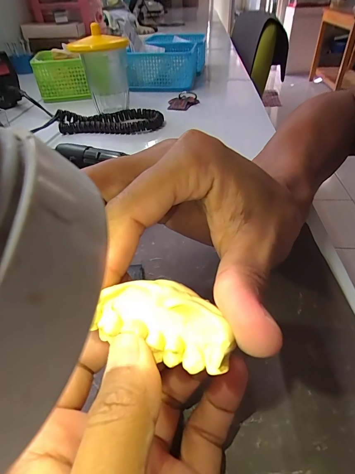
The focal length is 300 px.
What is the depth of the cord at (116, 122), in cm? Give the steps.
Edges: (58, 122), (164, 121)
Real span ≈ 15.3 cm
Apparent span = √((164 - 58)² + (122 - 121)²) = 106 px
Distance from the camera = focal length × real span / apparent span = 300 × 15.3 / 106 = 43.3 cm
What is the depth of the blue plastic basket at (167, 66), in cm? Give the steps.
Edges: (126, 60), (199, 60)
Real span ≈ 15.5 cm
Apparent span = 199 - 126 = 73 px
Distance from the camera = focal length × real span / apparent span = 300 × 15.5 / 73 = 63.7 cm
